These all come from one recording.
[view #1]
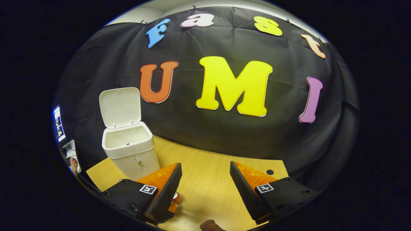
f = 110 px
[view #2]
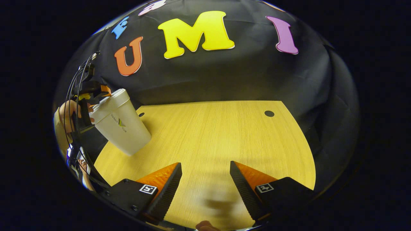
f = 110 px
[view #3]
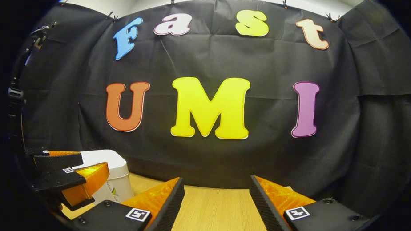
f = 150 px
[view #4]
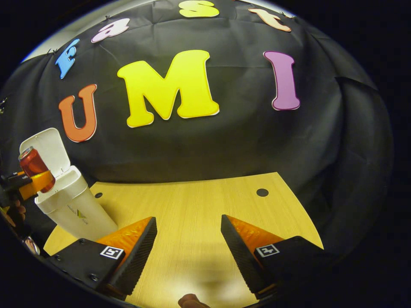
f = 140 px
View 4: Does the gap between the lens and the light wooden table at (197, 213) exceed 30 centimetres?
Yes
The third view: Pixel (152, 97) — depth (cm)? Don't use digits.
Seventy-one centimetres
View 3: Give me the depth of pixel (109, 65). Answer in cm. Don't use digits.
Seventy-seven centimetres
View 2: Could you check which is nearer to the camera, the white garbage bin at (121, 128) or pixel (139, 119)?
The white garbage bin at (121, 128)
